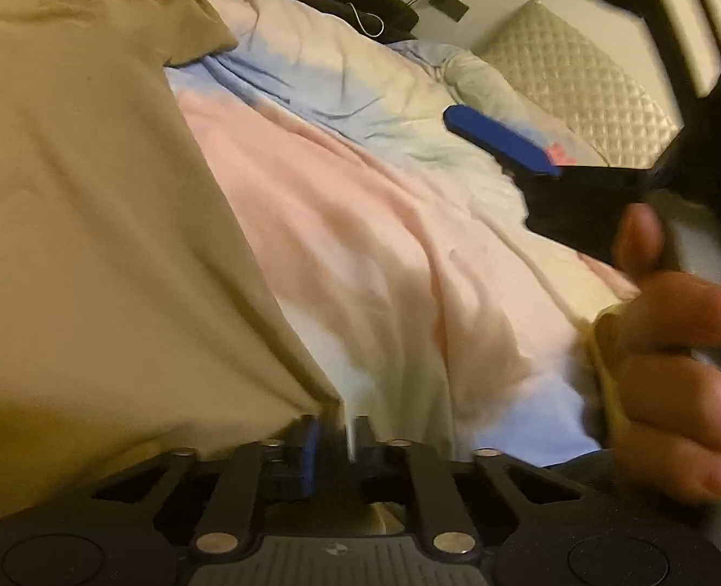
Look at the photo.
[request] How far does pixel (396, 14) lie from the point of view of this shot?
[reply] 131.3 centimeters, roughly.
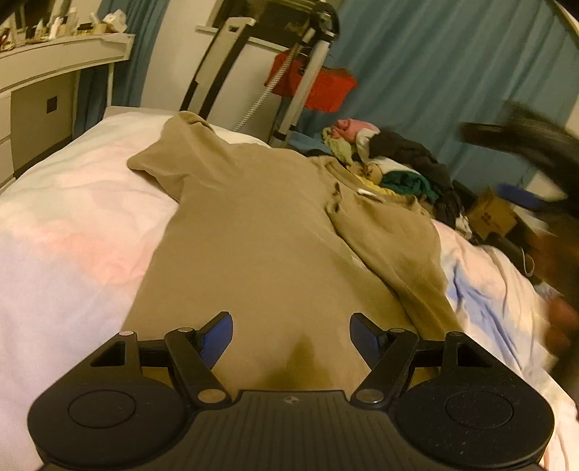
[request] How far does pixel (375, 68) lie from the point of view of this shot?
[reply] 116.0 centimeters, roughly.
